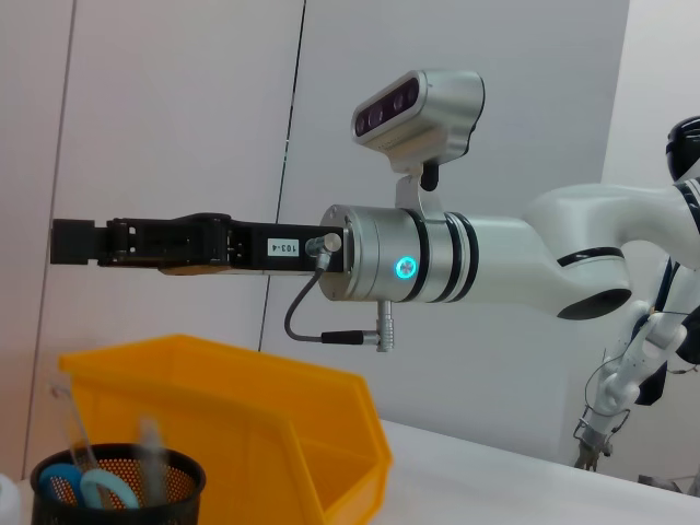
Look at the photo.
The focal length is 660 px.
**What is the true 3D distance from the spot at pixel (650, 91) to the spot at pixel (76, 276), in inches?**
94.7 in

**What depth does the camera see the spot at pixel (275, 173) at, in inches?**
35.0 in

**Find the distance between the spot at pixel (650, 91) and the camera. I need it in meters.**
2.449 m

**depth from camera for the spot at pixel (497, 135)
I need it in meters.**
0.815 m

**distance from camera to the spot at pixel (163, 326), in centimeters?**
69.1 cm

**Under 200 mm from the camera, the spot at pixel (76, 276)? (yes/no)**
No

